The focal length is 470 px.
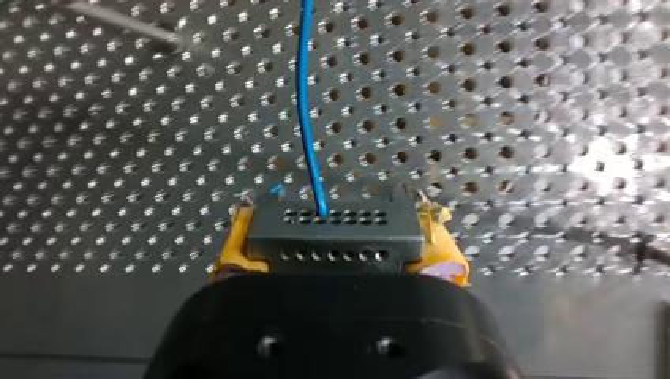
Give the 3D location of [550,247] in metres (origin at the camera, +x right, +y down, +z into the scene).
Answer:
(0.127, 0.031, 0.279)

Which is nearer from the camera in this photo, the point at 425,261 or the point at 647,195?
the point at 425,261

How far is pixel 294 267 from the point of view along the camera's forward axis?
117 mm

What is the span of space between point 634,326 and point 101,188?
0.347 metres

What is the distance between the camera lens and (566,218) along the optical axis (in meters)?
0.275

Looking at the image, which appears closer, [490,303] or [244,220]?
[244,220]

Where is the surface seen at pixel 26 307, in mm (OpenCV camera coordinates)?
(-229, 84, 353)

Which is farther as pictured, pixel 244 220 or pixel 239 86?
pixel 239 86

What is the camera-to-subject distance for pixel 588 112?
0.264m

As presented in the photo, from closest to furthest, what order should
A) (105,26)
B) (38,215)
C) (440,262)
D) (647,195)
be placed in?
1. (440,262)
2. (647,195)
3. (105,26)
4. (38,215)

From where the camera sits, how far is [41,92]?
0.322 m

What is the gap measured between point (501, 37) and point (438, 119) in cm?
5.6

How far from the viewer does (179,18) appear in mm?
297

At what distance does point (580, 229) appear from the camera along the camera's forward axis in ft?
0.900

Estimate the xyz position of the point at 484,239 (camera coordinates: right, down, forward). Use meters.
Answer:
(0.091, 0.027, 0.286)

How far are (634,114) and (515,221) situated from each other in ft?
0.280

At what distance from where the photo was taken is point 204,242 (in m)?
0.319

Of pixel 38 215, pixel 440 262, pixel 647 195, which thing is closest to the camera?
pixel 440 262

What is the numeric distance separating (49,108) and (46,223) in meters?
0.081

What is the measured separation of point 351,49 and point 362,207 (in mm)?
182

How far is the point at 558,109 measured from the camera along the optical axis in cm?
26.7

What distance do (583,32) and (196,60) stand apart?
0.743ft

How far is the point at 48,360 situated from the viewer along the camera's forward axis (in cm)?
35.7
